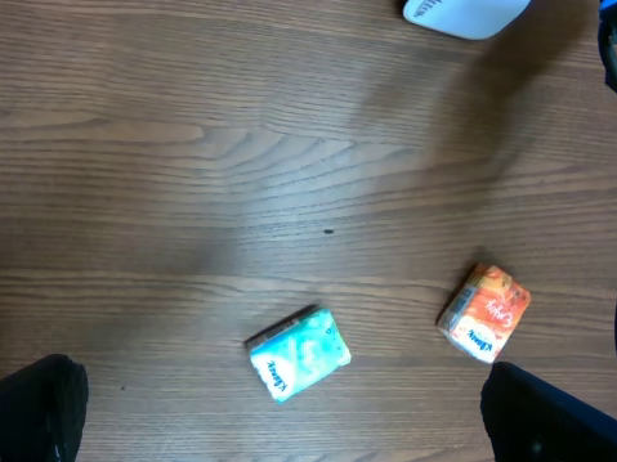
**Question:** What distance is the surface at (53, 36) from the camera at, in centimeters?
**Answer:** 31.0

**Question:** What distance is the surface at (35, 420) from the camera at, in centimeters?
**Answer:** 7.7

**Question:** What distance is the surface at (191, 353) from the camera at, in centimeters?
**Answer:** 34.8

